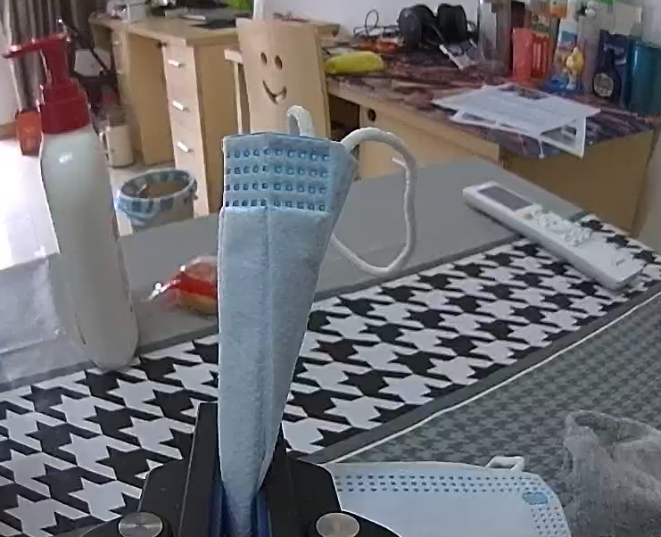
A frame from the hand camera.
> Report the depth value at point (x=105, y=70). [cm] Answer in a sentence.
The depth of point (x=105, y=70) is 274.2 centimetres.
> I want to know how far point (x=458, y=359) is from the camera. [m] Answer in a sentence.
The z-distance from the camera to point (x=458, y=359) is 0.343 metres.
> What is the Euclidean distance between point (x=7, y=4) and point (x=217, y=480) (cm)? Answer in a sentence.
From point (x=7, y=4) to point (x=217, y=480) it is 371.2 centimetres.
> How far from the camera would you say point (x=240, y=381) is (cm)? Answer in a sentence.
Relative to the camera, point (x=240, y=381) sits at a depth of 8.6 centimetres.
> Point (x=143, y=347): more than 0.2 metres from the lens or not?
Yep
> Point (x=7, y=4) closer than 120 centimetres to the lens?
Nope
